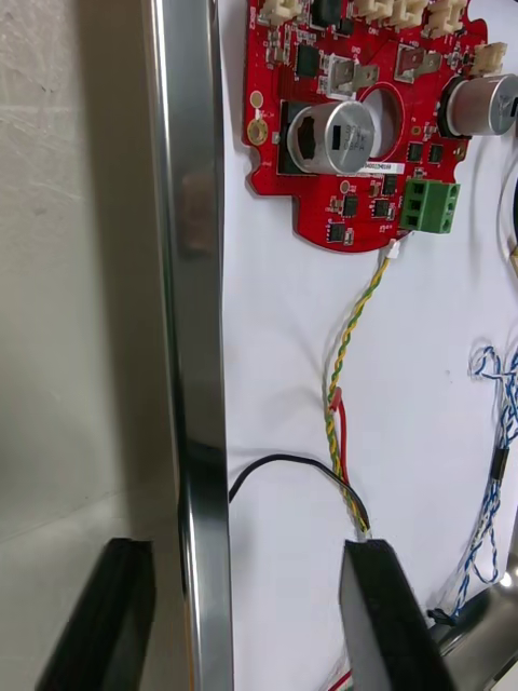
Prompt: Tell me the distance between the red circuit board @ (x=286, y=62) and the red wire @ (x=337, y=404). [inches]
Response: 4.2

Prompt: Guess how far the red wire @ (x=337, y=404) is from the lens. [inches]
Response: 6.1

